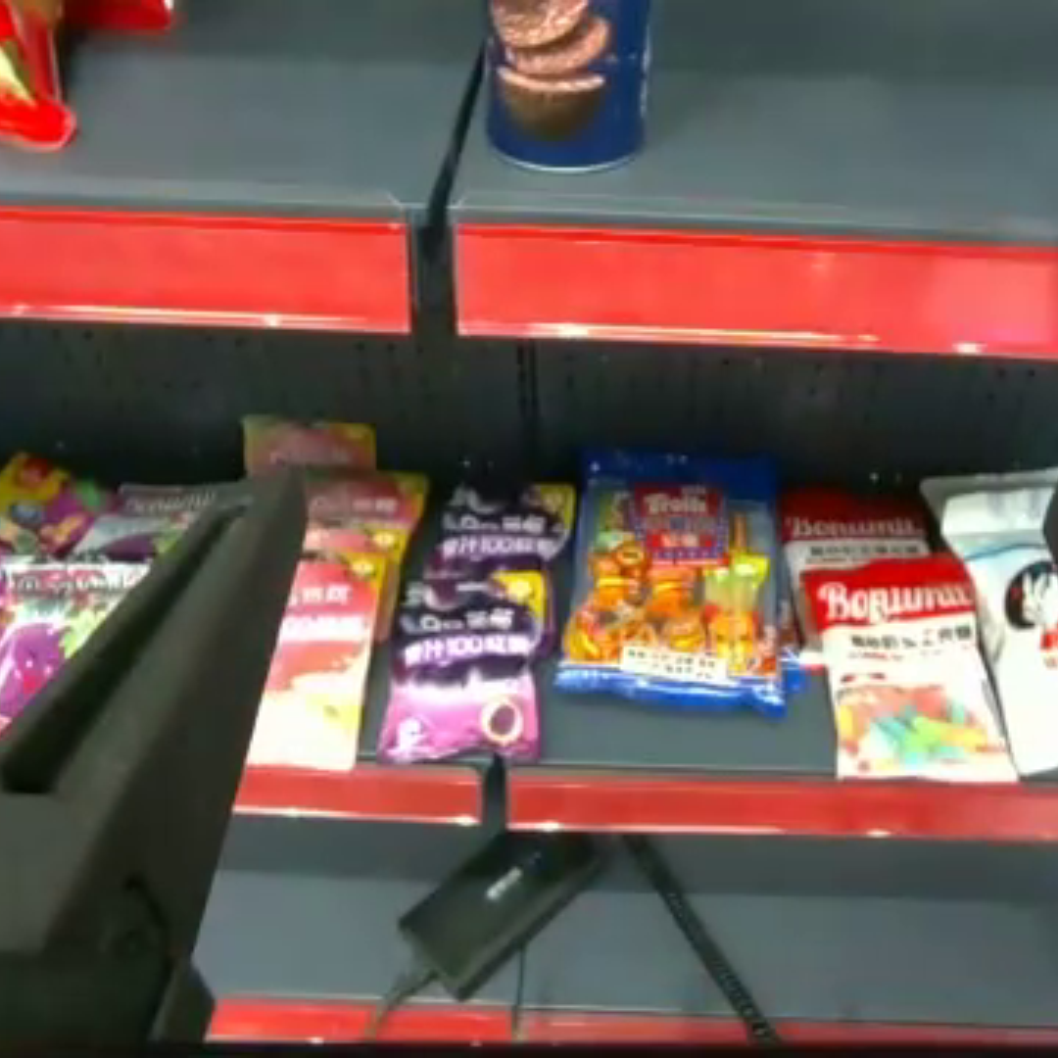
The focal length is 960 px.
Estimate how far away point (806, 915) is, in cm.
98.4
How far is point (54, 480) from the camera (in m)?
0.828
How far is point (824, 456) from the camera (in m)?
0.833
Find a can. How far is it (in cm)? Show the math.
Position in the image: (568, 45)
Endpoints: (489, 86), (645, 86)
Size in the image = 645 − 489 = 156 px
Real size ≈ 6.0 cm
Depth = focal length × real size ÷ size in the image = 960 × 6.0 ÷ 156 = 36.9 cm
